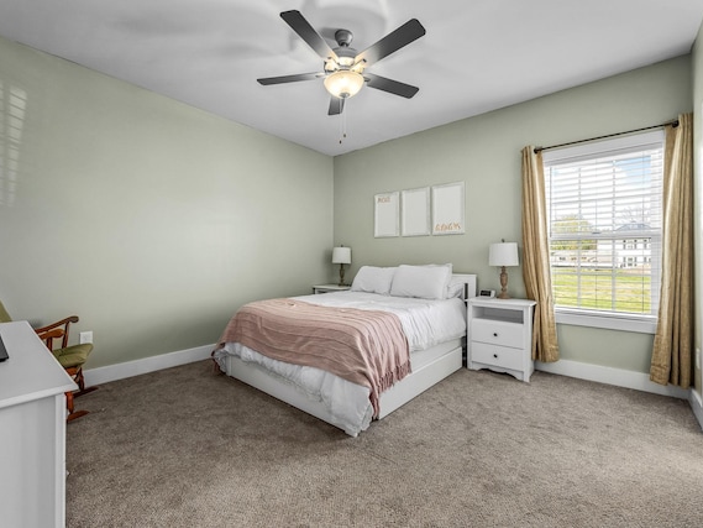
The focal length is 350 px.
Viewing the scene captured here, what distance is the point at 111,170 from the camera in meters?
3.14

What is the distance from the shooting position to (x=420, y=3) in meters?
2.18

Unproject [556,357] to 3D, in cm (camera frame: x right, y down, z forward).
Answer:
(194, 89, 325)

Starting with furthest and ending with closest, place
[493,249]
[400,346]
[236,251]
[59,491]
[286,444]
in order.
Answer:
[236,251], [493,249], [400,346], [286,444], [59,491]

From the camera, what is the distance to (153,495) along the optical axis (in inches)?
66.7

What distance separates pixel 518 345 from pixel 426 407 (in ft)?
3.75

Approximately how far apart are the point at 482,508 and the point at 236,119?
13.6 feet

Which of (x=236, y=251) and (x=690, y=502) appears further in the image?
(x=236, y=251)

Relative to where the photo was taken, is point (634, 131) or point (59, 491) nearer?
point (59, 491)

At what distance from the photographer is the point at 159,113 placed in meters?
3.44

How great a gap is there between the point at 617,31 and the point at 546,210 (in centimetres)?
147

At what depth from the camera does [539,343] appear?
3301 millimetres

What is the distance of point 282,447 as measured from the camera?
2.10 metres

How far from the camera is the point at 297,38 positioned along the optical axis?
2.54m

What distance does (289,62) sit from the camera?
285 centimetres

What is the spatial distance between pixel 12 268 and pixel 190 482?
2233 millimetres

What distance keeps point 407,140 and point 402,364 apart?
3062 mm

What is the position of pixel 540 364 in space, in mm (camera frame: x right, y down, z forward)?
(1870, 990, 3396)

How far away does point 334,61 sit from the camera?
7.89 feet

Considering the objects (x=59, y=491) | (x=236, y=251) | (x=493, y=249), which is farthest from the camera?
(x=236, y=251)

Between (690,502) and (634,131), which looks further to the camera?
(634,131)

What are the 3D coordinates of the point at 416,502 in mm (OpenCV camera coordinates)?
(310, 1124, 1626)

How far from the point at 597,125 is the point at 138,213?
4.33m
